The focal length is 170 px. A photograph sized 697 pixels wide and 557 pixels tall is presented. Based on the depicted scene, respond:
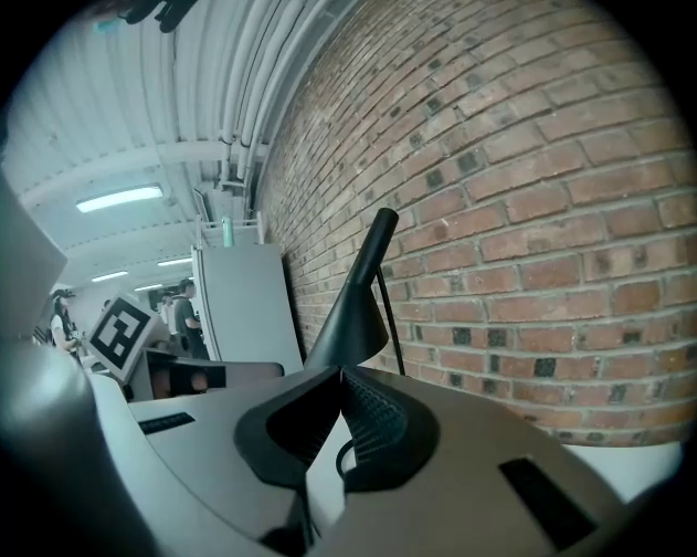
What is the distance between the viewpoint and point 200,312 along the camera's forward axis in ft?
2.36

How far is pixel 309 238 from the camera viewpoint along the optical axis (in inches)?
32.48

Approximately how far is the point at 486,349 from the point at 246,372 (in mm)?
409

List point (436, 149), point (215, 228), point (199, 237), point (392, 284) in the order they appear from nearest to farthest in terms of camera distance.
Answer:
point (436, 149) → point (392, 284) → point (199, 237) → point (215, 228)

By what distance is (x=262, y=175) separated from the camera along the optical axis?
1601 millimetres

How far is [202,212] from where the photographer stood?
1.88m

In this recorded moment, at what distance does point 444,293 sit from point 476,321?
90mm

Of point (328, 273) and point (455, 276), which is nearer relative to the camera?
point (455, 276)

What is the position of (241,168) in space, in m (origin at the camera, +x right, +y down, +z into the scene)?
(-1.060, -1.106, 1.319)

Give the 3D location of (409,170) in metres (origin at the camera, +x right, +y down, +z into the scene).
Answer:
(0.149, -0.265, 0.357)

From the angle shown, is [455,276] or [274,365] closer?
[274,365]

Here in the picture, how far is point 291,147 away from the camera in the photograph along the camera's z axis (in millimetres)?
890

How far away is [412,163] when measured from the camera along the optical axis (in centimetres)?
34.4

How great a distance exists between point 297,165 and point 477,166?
91.6cm

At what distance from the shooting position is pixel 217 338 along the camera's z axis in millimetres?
743

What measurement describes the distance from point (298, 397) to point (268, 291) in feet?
3.34

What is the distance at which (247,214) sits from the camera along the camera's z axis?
222.7 cm

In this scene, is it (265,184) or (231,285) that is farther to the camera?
(265,184)

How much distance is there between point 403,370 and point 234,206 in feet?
8.75

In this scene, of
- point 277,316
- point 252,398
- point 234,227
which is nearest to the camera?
point 252,398

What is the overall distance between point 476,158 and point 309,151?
2.509 feet

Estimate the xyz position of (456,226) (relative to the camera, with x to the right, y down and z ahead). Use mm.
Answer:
(220, -108, 299)

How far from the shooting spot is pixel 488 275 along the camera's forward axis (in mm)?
263
